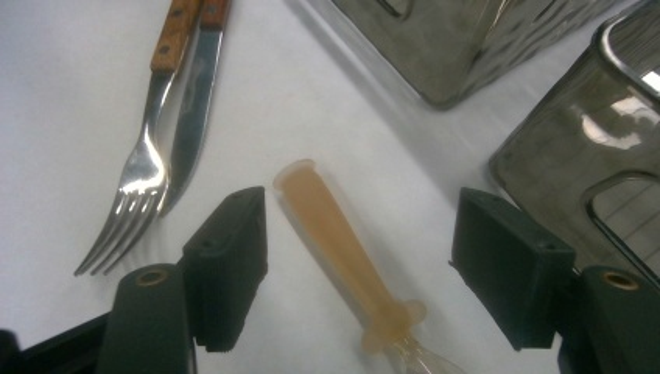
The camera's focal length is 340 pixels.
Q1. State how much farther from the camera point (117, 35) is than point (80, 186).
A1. Roughly 3.5 cm.

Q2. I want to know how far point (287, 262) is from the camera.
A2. Maybe 14.8 cm.

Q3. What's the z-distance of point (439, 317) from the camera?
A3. Around 13.7 cm.

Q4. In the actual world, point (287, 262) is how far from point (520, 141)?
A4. ~10.7 cm

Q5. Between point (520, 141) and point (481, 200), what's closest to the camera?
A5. point (481, 200)

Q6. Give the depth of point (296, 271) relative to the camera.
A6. Estimated at 14.6 cm.

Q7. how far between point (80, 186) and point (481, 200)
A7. About 17.8 cm apart.

